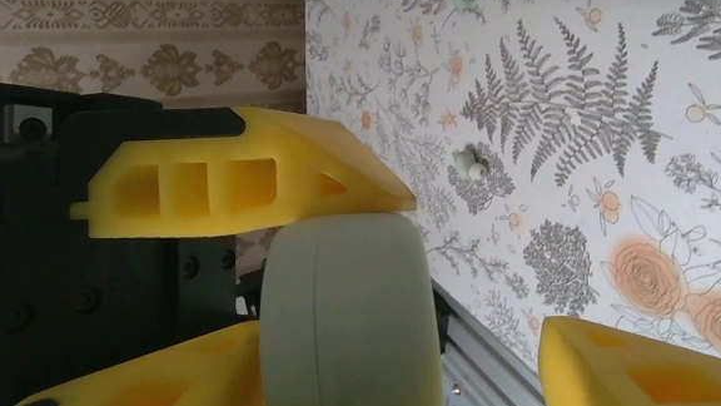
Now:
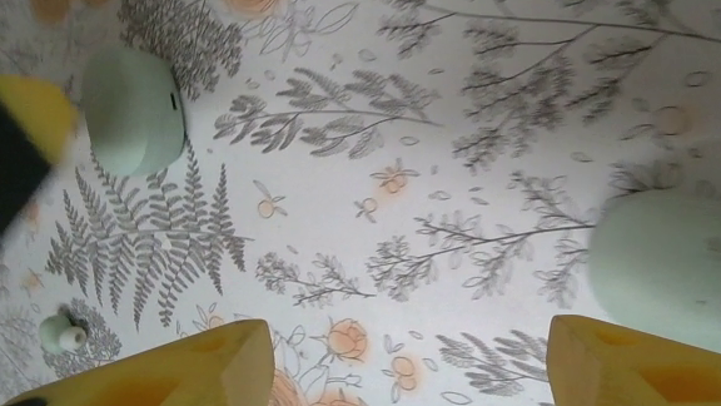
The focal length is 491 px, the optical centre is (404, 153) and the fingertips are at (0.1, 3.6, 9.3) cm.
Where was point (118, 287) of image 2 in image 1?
[521, 143]
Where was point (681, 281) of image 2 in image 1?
out of view
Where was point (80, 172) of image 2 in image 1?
[505, 42]
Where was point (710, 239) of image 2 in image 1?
out of view
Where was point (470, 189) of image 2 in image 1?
out of view
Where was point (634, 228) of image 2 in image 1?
out of view
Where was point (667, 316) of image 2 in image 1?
out of view
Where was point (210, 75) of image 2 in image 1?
out of view
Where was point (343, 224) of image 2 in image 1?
out of view
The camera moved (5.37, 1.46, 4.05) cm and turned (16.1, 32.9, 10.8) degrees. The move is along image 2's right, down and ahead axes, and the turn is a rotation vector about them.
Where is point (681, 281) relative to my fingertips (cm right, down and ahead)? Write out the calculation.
Match in image 1: out of view, so can't triangulate
Estimated depth ≈ 12.5 cm
Right of the camera ≈ 7.2 cm
Down from the camera ≈ 3.3 cm
Offset = (right, down, depth) − fingertips = (7.2, 3.3, 12.5) − (0.1, 3.6, 9.3) = (7.1, -0.3, 3.2) cm
Would closing now pinch that exact spot? no
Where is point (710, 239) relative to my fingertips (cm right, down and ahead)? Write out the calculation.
Match in image 1: out of view, so can't triangulate
Estimated depth ≈ 12.2 cm
Right of the camera = (x − centre x) × depth ÷ focal length = (710 − 404) × 12.2 ÷ 491 = 7.6 cm
Down from the camera = (y − centre y) × depth ÷ focal length = (239 − 153) × 12.2 ÷ 491 = 2.1 cm
Offset = (right, down, depth) − fingertips = (7.6, 2.1, 12.2) − (0.1, 3.6, 9.3) = (7.5, -1.5, 2.9) cm
Would closing now pinch that exact spot? no
